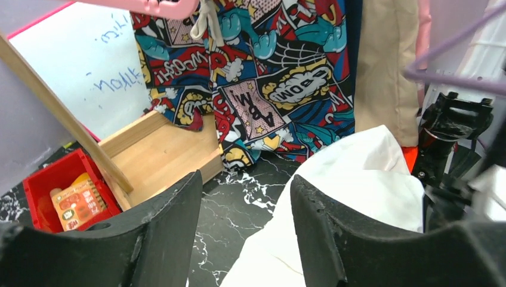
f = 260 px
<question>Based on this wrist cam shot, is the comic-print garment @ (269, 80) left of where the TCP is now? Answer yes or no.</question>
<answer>no</answer>
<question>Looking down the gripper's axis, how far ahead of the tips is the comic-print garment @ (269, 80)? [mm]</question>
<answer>Approx. 345 mm.</answer>
